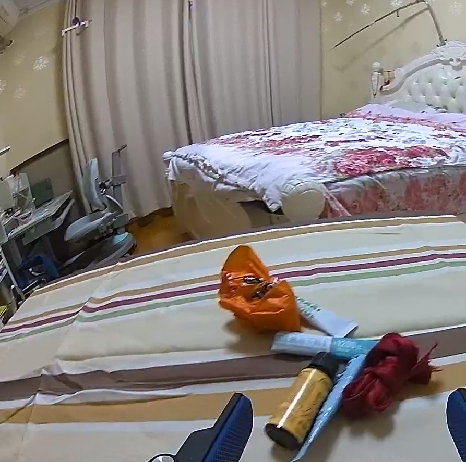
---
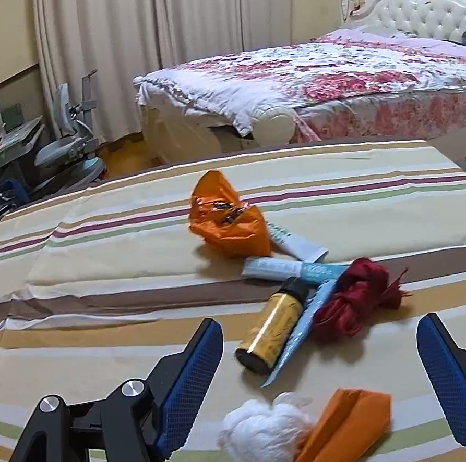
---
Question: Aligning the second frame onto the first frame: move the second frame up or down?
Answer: down

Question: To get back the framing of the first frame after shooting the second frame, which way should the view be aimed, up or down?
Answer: up

